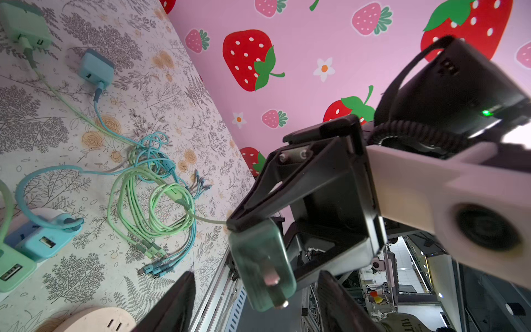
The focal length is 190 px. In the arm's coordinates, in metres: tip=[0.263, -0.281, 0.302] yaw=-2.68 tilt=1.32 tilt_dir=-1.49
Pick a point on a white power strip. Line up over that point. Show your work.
White power strip: at (94, 319)
Where the gripper would land: (256, 281)
Gap right in the picture ~ 0.034 m (measured parallel to the ground, though from here the point appears left of the landing spot)
Gap up in the picture ~ -0.009 m
Picture right, in the arm's axes = (cos(yaw), sin(yaw)) = (cos(-2.68), sin(-2.68)) = (-0.895, -0.445)
Picture up, in the arm's axes = (-sin(yaw), cos(yaw)) = (0.445, -0.895)
Move = gap right * picture right + gap up * picture up = 0.034 * (-0.895, -0.445) + (-0.009) * (0.445, -0.895) = (-0.034, -0.007) m
Target = tip + move = (0.263, -0.281) + (-0.034, -0.007) = (0.229, -0.288) m
Length of the move = sqrt((-0.034)**2 + (-0.007)**2) = 0.035 m
Lined up already (within 0.02 m)? 0.035 >= 0.02, so no
